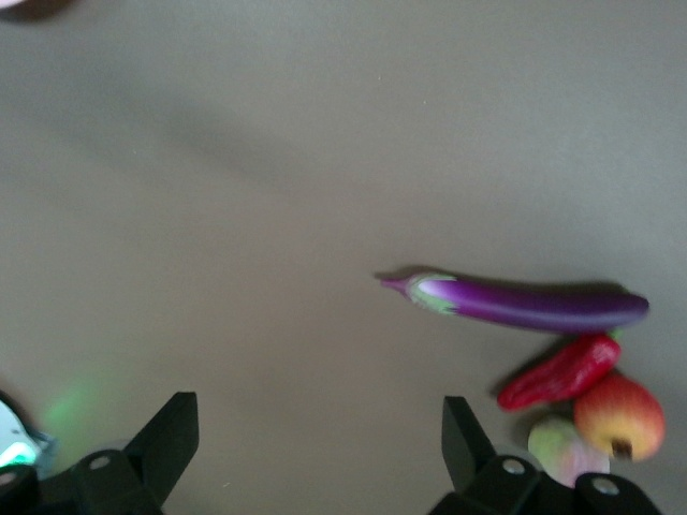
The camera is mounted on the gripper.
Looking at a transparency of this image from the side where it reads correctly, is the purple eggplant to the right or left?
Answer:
right
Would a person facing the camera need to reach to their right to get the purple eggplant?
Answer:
no
